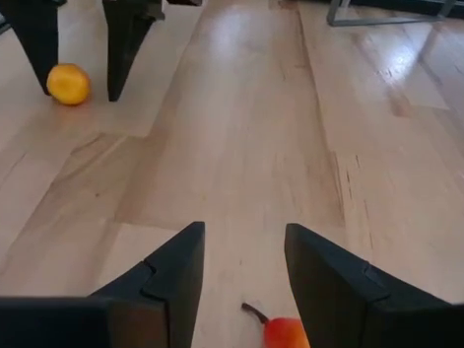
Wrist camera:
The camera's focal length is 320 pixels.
Q: In the wrist-mounted camera's frame, is an up or a down shift needed to point at the little red fruit near 288,336? Reply in plain English.
A: Move the hand down.
Q: how much to nudge the hand left or right for the little red fruit near 288,336
Reply in plain English.
A: Approximately 16 millimeters to the right.
